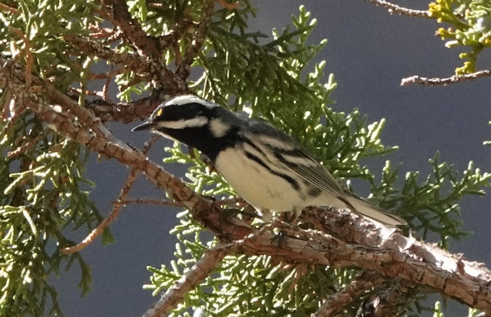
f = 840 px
**I'd like the distance from the camera to point [265, 92].**
390 millimeters

**Need depth of the bird at [257, 159] from the camera.**
346 millimeters

**Ranking point [14, 94] and point [245, 131] by distance from the camera, which comes out farther?**
point [245, 131]

**distance camera point [282, 192]**
349 millimeters

**Judging from the image, how far is the bird at [257, 159] from point [245, 131]?**
13 millimeters

